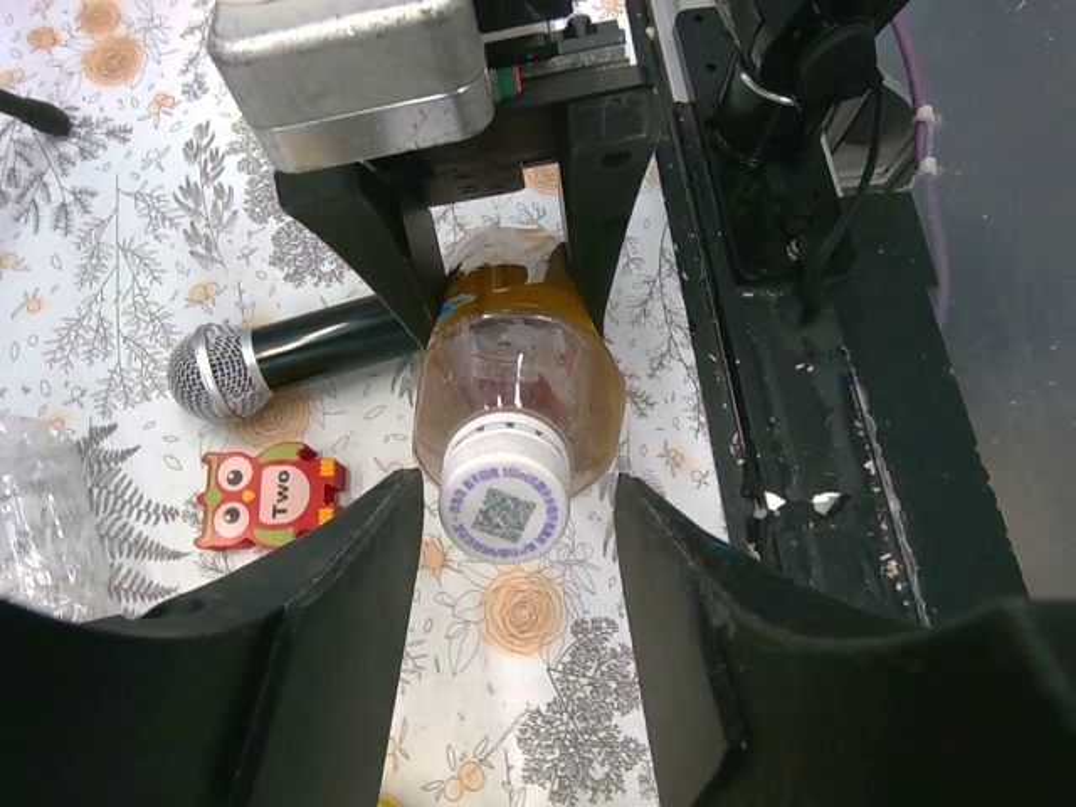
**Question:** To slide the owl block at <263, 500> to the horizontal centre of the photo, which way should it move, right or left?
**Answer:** Right

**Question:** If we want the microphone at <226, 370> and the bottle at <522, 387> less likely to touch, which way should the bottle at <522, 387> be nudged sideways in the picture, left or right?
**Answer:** Right

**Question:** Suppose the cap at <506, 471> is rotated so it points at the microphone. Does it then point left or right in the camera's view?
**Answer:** Left

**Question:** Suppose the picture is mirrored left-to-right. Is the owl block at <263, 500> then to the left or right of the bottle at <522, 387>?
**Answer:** Right

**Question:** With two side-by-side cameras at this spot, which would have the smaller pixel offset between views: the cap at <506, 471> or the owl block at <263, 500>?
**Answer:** The owl block

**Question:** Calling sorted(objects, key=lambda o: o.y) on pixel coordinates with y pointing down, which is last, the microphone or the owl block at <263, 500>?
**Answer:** The owl block

